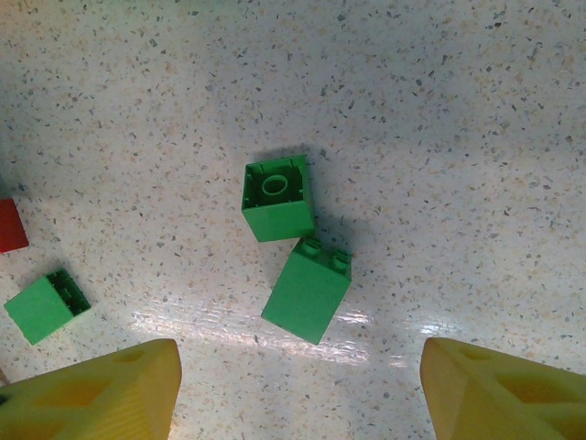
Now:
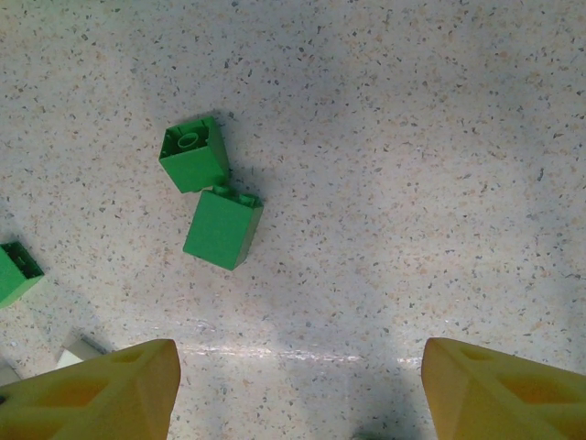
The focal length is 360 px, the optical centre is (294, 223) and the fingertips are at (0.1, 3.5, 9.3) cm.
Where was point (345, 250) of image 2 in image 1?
[440, 321]
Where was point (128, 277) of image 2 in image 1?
[185, 321]
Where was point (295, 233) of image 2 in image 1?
[384, 296]
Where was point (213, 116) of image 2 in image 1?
[303, 154]
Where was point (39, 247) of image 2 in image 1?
[87, 277]
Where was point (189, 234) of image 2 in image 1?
[271, 299]
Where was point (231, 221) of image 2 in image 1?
[323, 290]
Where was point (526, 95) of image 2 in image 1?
out of view
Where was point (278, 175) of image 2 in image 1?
[372, 229]
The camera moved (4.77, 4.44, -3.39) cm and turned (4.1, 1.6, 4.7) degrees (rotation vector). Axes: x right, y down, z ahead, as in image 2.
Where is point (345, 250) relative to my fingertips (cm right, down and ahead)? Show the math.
Match in image 1: (440, 321)
Lens distortion: small
Without the rotation = (440, 321) rotated by (-4.1, -1.6, -4.7) degrees = (440, 336)
Disparity in x = 440 - 345 = 95 px
Pixels from centre = 440 - 294 = 146 px
Depth = (focal length * move right - pixels from centre * move ahead) / disparity = (360 * 4.77 - 146 * (-3.39)) / 95 = (1717.2 - (-494.94)) / 95 = 2212.14 / 95 = 23.3 cm
Right of the camera = (x - centre x) * depth / focal length = (345 - 294) * 23.3 / 360 = 3.3 cm
Down from the camera = (y - centre y) * depth / focal length = (250 - 223) * 23.3 / 360 = 1.7 cm
From the fingertips = (right, down, depth) - fingertips = (3.3, 1.7, 23.3) - (0.1, 3.5, 9.3) = (3.2, -1.8, 14.0) cm
Would closing now pinch that exact spot? no
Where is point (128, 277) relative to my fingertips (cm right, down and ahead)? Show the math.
Match in image 1: (185, 321)
Lens distortion: small
Without the rotation = (185, 321) rotated by (-4.1, -1.6, -4.7) degrees = (181, 360)
Disparity in y = 360 - 277 = 83 px
Pixels from centre = 360 - 223 = 137 px
Depth = (focal length * move down - pixels from centre * move ahead) / disparity = (360 * 4.44 - 137 * (-3.39)) / 83 = (1598.4 - (-464.43)) / 83 = 2062.83 / 83 = 24.9 cm
Right of the camera = (x - centre x) * depth / focal length = (128 - 294) * 24.9 / 360 = -11.5 cm
Down from the camera = (y - centre y) * depth / focal length = (277 - 223) * 24.9 / 360 = 3.7 cm
From the fingertips = (right, down, depth) - fingertips = (-11.5, 3.7, 24.9) - (0.1, 3.5, 9.3) = (-11.6, 0.2, 15.6) cm
Would closing now pinch that exact spot? no
